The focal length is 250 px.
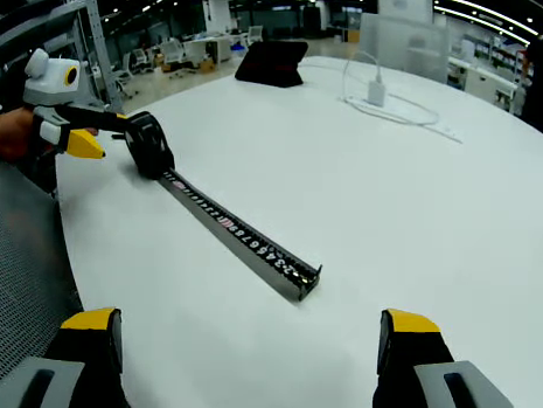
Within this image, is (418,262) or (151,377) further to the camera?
(418,262)

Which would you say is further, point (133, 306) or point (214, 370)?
point (133, 306)

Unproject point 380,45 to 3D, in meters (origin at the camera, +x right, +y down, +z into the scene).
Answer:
(0.533, -0.733, 0.910)

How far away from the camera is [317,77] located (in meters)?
0.619

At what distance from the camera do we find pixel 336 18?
4441 millimetres

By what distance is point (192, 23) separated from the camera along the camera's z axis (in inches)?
182.30

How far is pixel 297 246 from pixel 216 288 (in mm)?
79

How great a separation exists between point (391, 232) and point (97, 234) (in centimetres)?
31.6

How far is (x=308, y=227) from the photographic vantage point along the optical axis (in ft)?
0.764

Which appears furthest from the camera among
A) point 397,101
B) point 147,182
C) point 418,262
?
point 397,101

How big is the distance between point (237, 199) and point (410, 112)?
40.9cm

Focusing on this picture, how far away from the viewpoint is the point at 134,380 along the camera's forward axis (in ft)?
0.409

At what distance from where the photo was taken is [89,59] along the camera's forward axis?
98.4 cm

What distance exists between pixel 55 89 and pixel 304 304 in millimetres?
361

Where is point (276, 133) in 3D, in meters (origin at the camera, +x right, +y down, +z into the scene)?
(0.008, -0.108, 0.373)

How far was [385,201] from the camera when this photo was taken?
0.252 metres

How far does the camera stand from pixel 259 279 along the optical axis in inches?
7.64

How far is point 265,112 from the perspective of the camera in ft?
1.429

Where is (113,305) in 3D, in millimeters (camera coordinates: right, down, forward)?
(-134, 92, 171)

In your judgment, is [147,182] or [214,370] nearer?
[214,370]

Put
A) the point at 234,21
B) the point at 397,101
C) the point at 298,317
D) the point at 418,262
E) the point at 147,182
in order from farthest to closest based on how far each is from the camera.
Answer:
the point at 234,21
the point at 397,101
the point at 147,182
the point at 418,262
the point at 298,317

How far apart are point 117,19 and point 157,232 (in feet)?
20.867

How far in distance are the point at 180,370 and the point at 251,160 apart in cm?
25.7
